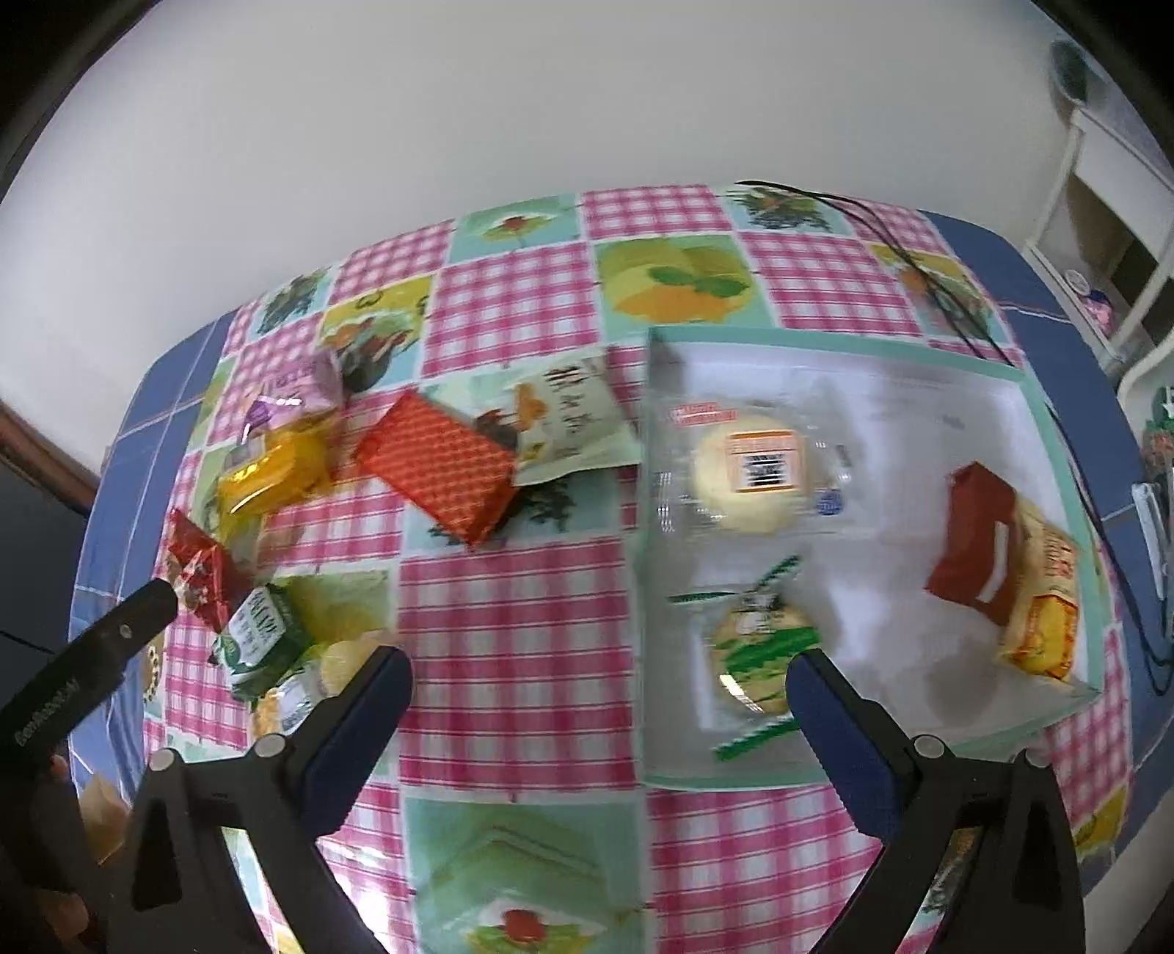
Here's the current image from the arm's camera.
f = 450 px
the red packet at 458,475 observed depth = 0.235 meters
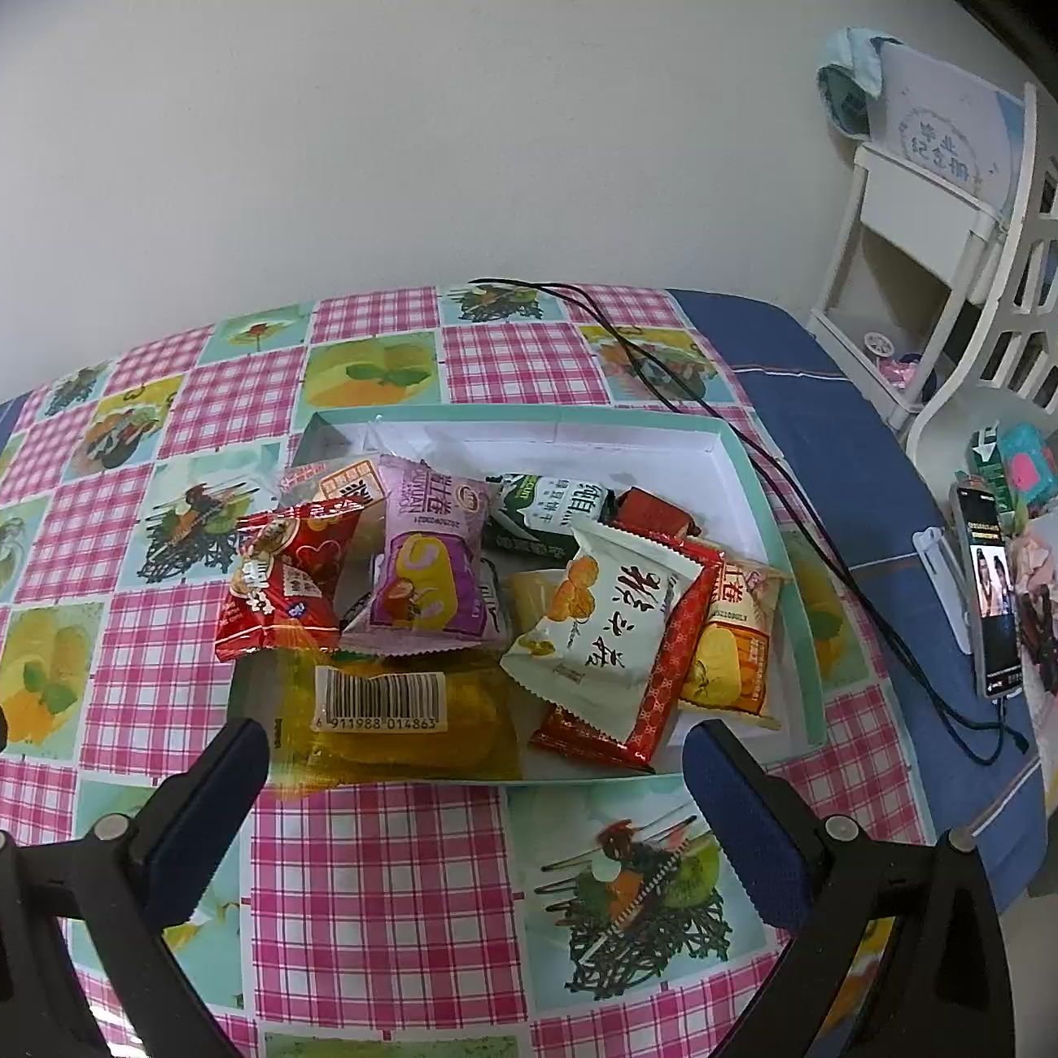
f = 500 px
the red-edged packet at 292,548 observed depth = 0.218 meters
